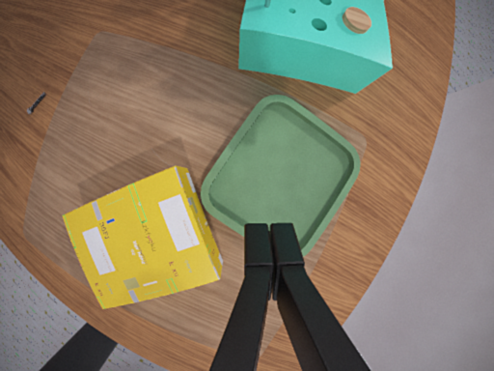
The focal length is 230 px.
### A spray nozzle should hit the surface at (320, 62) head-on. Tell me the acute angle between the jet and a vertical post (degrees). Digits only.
90

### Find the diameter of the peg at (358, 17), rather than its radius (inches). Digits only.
0.9

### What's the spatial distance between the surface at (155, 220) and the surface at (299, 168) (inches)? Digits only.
5.2

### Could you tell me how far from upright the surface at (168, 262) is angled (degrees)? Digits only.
90

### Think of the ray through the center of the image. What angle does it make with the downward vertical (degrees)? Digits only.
3

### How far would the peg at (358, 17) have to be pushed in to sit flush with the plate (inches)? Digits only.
0.3

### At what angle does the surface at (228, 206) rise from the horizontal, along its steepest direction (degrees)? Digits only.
1

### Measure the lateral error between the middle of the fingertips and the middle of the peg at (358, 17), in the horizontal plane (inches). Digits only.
7.0

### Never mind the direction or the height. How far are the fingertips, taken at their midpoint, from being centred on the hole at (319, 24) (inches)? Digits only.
6.1

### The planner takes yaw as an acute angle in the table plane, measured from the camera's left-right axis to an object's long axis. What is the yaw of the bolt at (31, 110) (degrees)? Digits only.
35

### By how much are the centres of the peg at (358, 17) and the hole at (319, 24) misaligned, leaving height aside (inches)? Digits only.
1.4

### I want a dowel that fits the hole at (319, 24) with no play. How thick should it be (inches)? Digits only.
0.5

